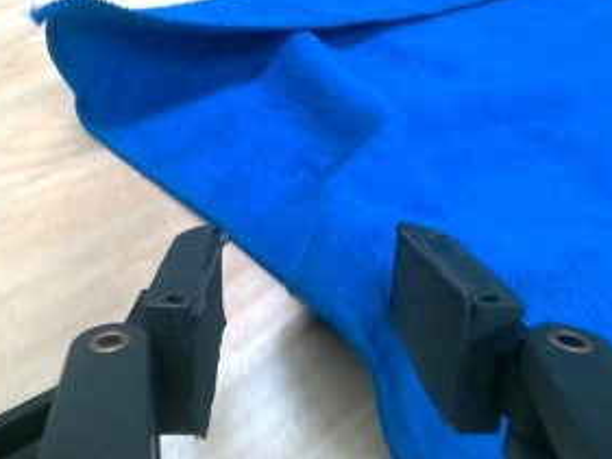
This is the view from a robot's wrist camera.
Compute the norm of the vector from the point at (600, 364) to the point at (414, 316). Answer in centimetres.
That's roughly 3.4 centimetres.

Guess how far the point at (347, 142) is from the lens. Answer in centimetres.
Roughly 19.0 centimetres.

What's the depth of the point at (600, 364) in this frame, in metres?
Approximately 0.065 metres.

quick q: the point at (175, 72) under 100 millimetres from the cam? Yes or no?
no

